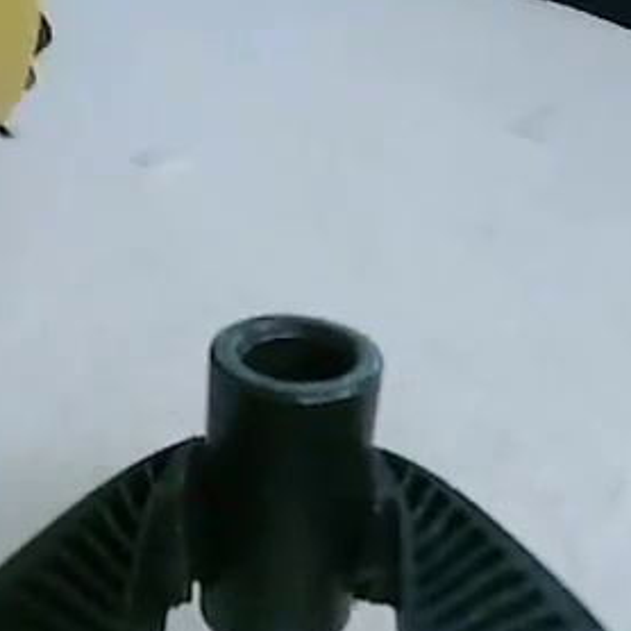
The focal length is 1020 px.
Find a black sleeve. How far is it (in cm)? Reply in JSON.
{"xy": [291, 423], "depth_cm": 11.9}
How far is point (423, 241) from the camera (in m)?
0.311
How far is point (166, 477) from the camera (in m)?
0.127
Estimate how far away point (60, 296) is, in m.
0.279
